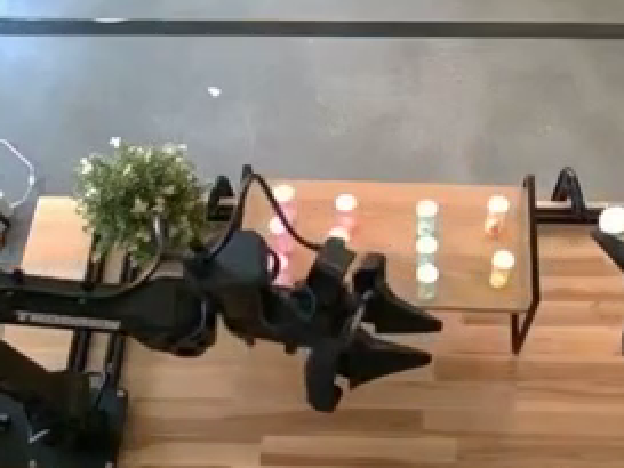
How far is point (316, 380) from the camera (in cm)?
64.3
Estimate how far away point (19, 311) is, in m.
0.66
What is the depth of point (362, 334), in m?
0.67
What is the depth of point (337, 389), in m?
0.69
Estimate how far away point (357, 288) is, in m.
0.76
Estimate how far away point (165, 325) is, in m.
0.70
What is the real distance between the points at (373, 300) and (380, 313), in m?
0.02
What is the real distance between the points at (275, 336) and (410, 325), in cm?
13.4
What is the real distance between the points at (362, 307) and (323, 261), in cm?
9.4
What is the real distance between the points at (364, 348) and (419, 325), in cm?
7.9
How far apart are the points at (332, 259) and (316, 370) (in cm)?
10.6
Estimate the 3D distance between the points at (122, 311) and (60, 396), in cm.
26.7
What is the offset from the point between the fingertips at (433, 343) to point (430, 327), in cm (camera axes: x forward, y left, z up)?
1.9, 0.1, 1.5
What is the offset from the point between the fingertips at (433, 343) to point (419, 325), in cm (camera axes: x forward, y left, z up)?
2.2, 1.2, 1.8
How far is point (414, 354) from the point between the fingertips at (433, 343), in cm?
3.2
